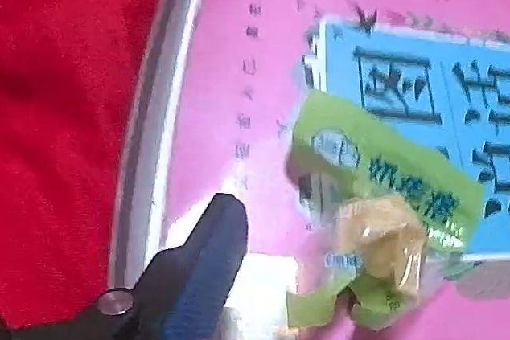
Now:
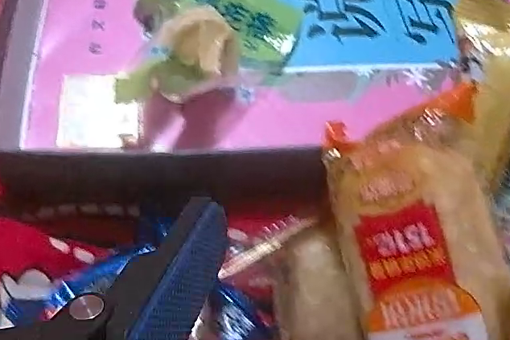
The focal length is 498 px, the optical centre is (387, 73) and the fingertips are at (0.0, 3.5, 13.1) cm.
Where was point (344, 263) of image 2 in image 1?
out of view
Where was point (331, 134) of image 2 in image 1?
out of view
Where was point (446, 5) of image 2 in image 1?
out of view
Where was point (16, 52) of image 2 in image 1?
[140, 208]
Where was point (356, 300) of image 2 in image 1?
out of view
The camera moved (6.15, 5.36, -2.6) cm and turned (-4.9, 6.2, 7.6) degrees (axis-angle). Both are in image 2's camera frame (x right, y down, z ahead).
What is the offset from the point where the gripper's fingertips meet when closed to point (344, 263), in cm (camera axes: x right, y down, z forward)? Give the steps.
Same point in image 1: out of view, so can't triangulate
Estimated depth: about 14.2 cm
Right of the camera: about -1.3 cm
Down from the camera: about 5.7 cm
From the fingertips = (right, down, depth) - fingertips = (-1.3, 5.7, 14.2) - (0.0, 3.5, 13.1) = (-1.3, 2.2, 1.1) cm
Between the fingers? no
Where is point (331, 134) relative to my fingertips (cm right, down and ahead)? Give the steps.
Same point in image 1: out of view, so can't triangulate
Estimated depth: about 15.8 cm
Right of the camera = (x - centre x) * depth / focal length = (331 - 387) * 15.8 / 498 = -1.8 cm
Down from the camera = (y - centre y) * depth / focal length = (134 - 73) * 15.8 / 498 = 1.9 cm
From the fingertips = (right, down, depth) - fingertips = (-1.8, 1.9, 15.8) - (0.0, 3.5, 13.1) = (-1.8, -1.6, 2.7) cm
Between the fingers? no
